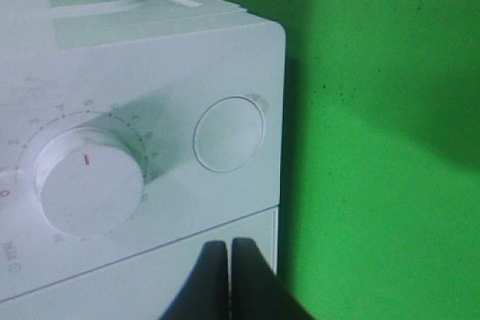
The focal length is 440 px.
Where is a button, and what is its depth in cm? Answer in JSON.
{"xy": [227, 132], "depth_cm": 19.1}
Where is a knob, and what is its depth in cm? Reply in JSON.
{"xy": [88, 180], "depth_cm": 15.4}
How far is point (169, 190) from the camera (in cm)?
18.9
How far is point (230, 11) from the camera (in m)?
0.20
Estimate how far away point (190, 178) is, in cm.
19.2
